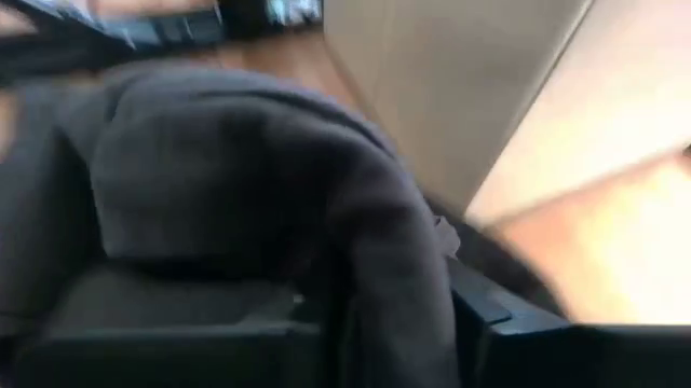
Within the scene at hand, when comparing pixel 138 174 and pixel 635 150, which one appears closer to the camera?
pixel 138 174

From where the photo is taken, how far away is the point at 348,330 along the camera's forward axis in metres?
0.08

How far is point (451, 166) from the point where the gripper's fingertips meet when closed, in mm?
146

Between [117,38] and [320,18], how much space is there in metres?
0.22

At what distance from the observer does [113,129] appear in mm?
112

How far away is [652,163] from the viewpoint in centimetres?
34.8

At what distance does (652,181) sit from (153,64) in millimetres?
533

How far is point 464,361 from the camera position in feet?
0.22

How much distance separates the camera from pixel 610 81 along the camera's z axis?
181mm

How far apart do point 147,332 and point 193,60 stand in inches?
16.85

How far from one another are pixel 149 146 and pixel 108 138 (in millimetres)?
17

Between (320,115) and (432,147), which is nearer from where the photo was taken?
(320,115)

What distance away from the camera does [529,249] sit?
0.28m

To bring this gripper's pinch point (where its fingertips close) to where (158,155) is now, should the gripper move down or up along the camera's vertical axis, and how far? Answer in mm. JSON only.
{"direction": "up", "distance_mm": 31}

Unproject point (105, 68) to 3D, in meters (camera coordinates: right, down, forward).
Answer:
(-0.266, -0.139, 0.378)

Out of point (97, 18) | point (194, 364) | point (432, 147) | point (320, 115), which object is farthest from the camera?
point (97, 18)

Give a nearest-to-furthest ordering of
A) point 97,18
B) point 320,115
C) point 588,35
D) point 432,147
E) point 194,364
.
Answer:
point 194,364, point 320,115, point 588,35, point 432,147, point 97,18

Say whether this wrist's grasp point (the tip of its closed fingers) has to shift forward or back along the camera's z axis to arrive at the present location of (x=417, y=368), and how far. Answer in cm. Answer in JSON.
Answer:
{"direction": "back", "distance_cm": 4.0}

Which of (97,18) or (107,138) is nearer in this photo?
(107,138)

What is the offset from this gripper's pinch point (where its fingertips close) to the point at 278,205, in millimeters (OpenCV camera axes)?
(-33, -16, 0)

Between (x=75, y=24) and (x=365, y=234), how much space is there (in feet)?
1.32

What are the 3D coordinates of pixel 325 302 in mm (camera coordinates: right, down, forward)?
(-5, 20, 67)

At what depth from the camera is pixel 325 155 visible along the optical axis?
0.307 feet

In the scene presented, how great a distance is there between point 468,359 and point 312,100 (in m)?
0.08

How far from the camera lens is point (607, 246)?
28.9 cm

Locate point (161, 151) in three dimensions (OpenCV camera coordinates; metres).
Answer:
(-0.058, -0.014, 0.108)

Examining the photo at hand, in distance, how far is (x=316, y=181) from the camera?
0.10 m
